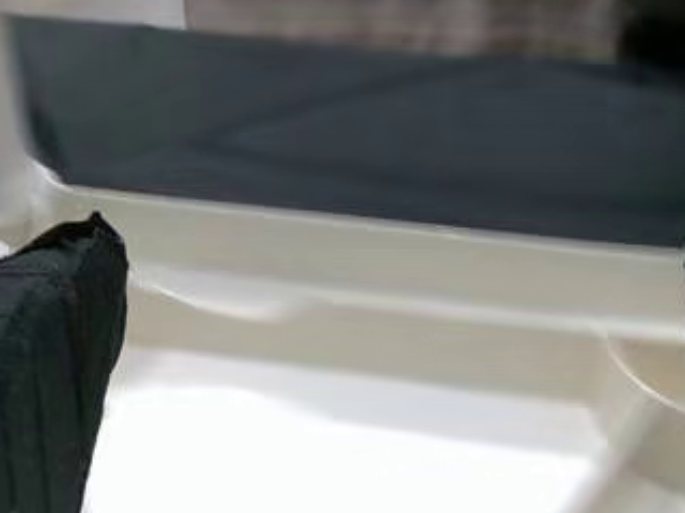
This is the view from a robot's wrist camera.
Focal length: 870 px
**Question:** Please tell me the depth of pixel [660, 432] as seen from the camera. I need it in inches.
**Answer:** 11.3

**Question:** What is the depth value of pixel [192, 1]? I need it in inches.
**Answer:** 39.1

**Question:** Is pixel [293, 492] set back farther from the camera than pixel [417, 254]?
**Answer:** no

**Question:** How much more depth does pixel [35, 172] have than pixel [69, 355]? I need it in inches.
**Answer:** 11.2

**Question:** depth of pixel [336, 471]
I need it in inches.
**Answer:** 11.5

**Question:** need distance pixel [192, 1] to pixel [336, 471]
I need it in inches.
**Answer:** 31.9

